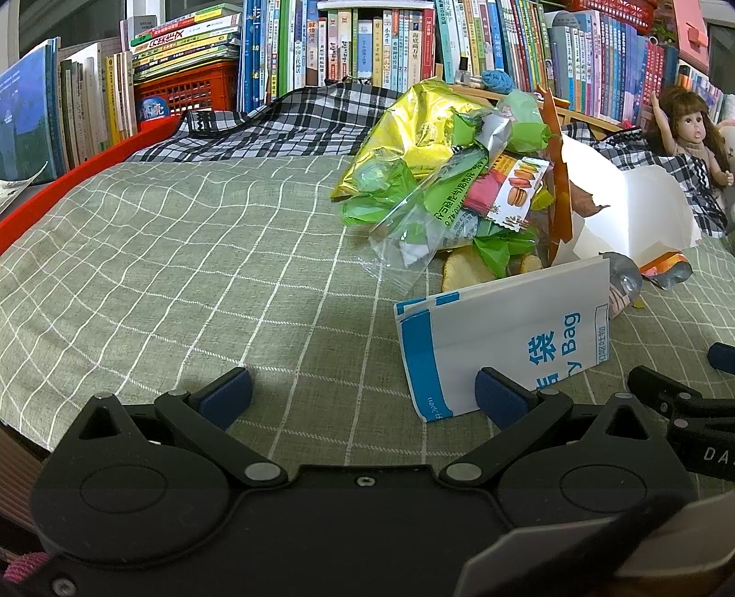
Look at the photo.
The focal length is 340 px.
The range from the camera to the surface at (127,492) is 4.4 centimeters.
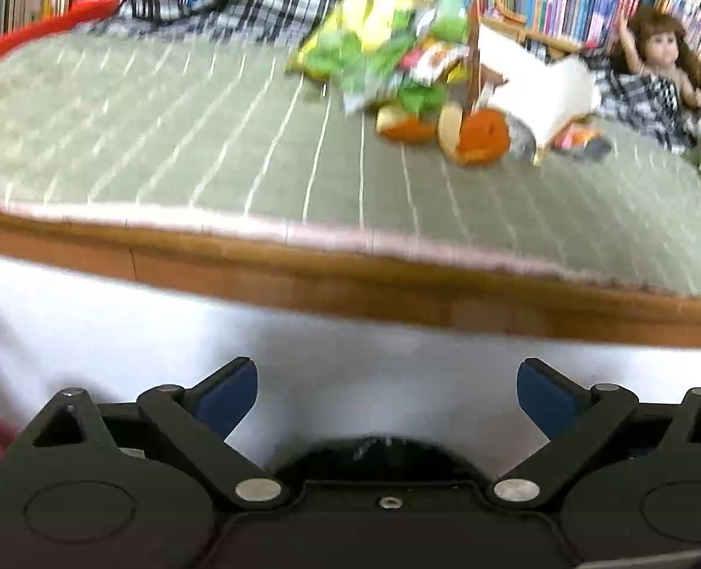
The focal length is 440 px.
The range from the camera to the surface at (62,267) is 27.1 centimeters.
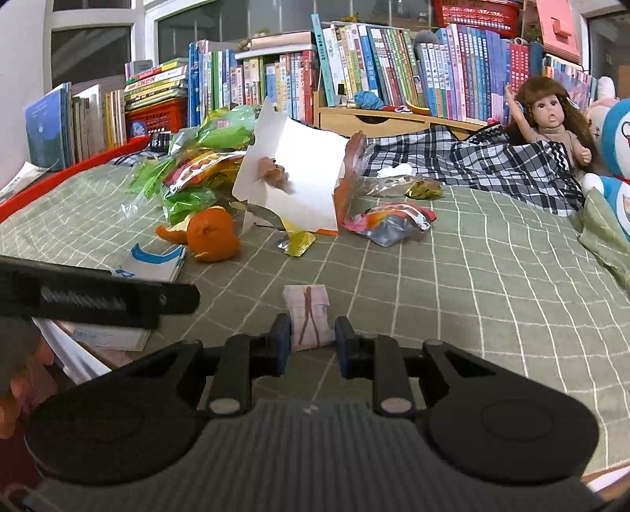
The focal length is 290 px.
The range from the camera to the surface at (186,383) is 6.6 centimeters.
